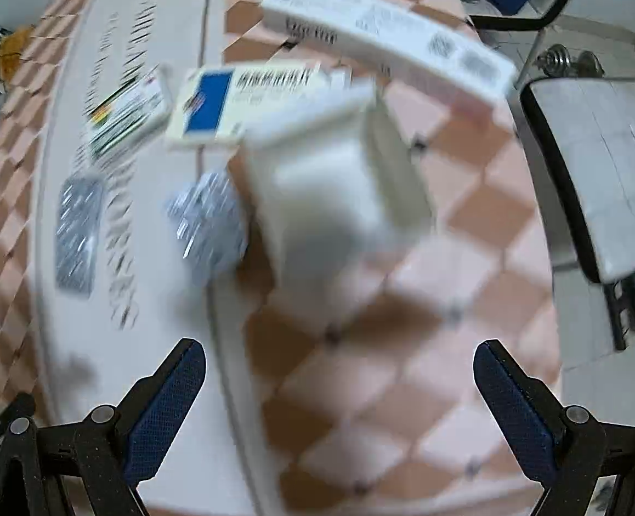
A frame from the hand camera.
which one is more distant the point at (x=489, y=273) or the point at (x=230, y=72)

The point at (x=230, y=72)

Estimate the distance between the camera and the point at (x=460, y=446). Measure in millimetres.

192 mm

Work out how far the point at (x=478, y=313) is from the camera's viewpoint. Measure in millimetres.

200 mm

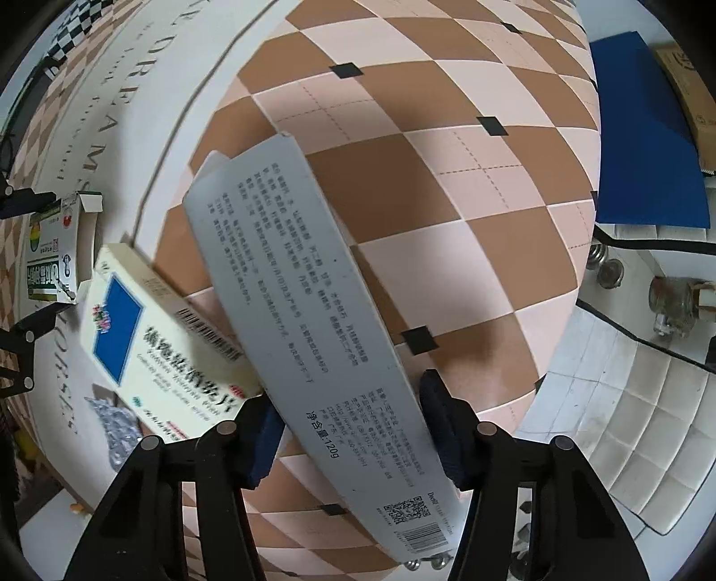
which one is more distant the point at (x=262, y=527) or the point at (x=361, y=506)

The point at (x=262, y=527)

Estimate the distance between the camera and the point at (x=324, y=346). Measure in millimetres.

87 mm

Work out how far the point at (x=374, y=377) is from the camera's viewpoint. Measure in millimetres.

88 mm

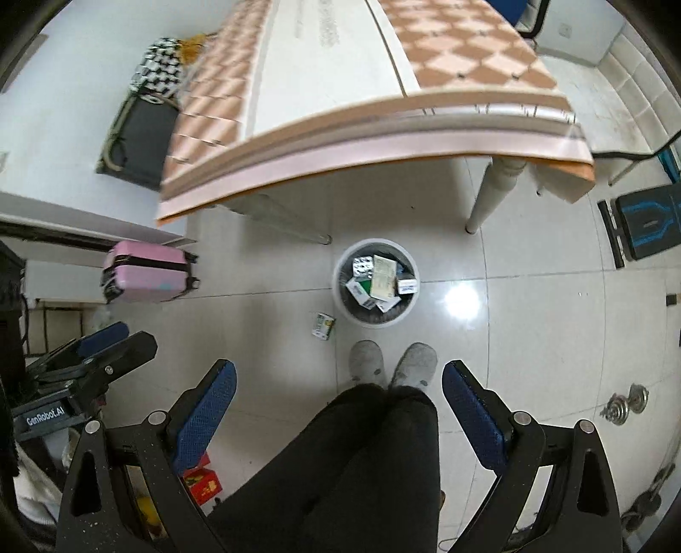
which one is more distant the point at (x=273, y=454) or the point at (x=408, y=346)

The point at (x=273, y=454)

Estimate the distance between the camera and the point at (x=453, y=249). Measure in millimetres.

886 mm

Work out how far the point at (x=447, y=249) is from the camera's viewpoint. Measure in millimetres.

893 mm

